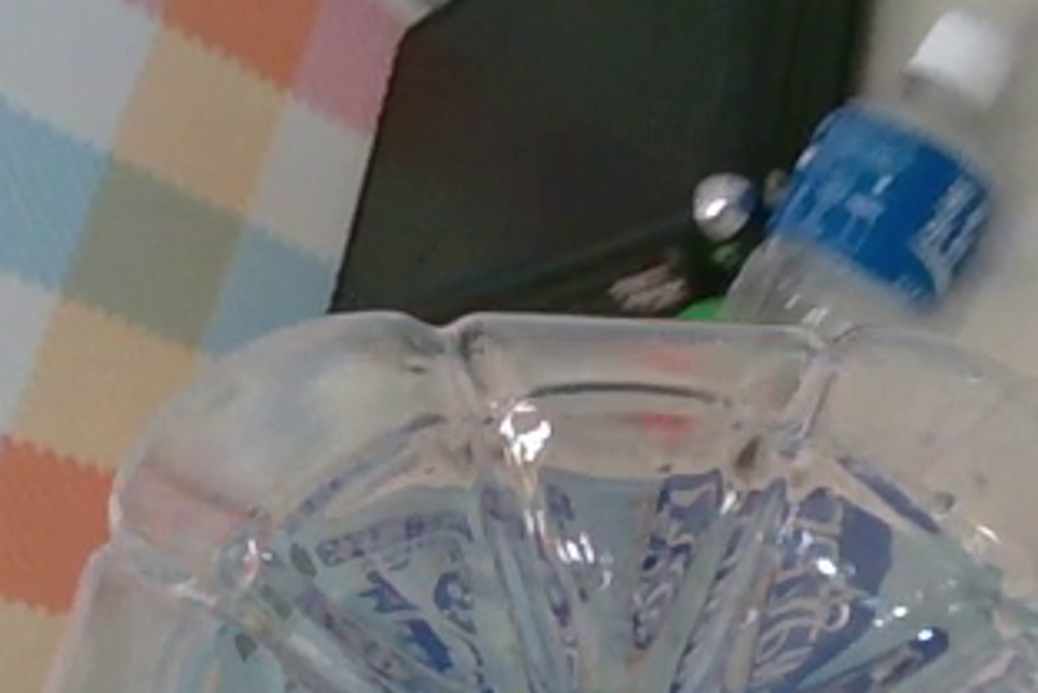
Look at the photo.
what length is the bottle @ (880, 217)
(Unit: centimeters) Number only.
11.3
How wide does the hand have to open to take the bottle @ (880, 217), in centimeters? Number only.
6.4
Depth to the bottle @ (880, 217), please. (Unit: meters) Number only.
0.411
